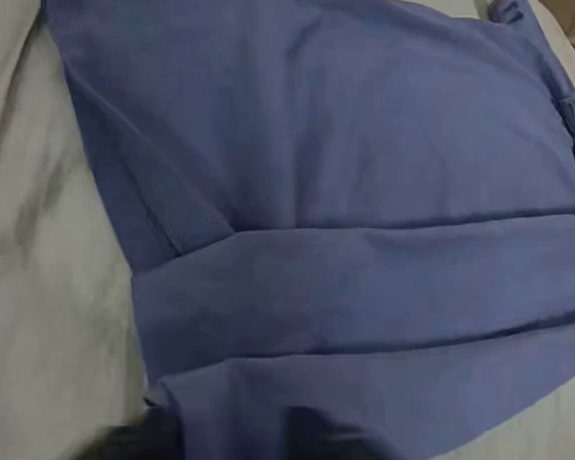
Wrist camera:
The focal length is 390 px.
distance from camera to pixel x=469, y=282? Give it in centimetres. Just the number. 20.0
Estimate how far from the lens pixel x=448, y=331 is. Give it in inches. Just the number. 7.4
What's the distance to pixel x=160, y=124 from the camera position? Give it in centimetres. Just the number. 16.2
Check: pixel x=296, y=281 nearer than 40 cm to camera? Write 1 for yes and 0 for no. 1
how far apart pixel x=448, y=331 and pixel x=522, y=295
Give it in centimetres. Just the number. 7.2
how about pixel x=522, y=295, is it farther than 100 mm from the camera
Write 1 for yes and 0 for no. 1
